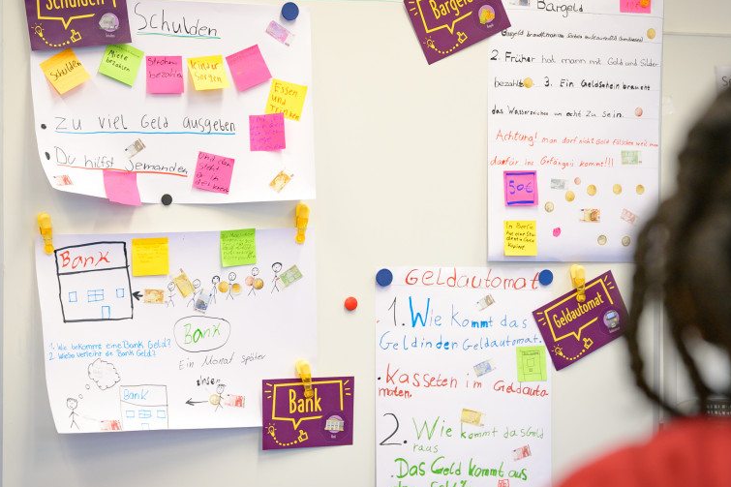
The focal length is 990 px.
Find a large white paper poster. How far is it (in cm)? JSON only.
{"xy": [170, 328], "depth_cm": 215.7}
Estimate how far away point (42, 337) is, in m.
2.134
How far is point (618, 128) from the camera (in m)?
2.332
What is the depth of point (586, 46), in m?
2.318
